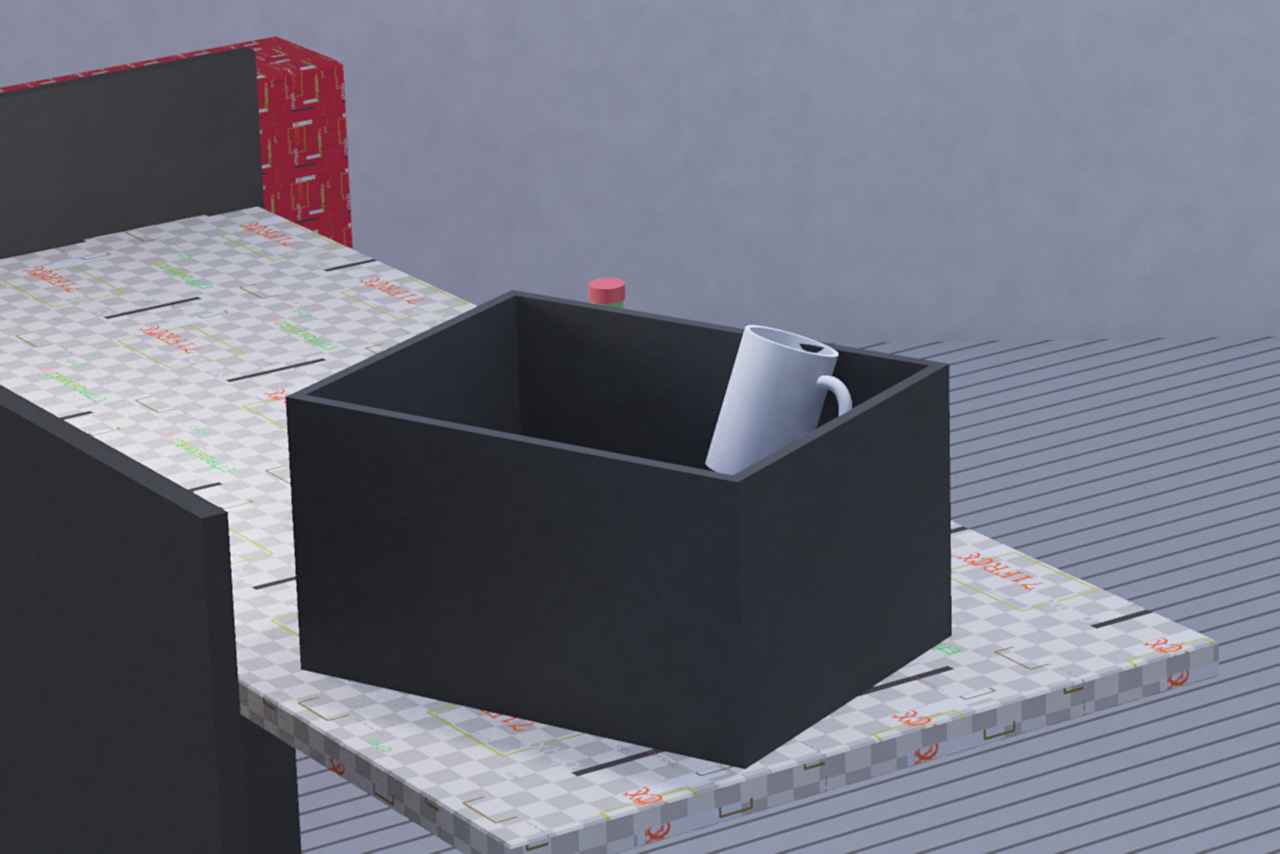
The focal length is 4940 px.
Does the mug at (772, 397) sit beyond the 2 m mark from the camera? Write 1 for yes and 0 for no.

1

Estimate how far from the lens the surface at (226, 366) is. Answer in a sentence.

Relative to the camera, the surface at (226, 366) sits at a depth of 4.48 m.

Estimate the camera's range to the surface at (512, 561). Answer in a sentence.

The camera depth at the surface at (512, 561) is 3.63 m.

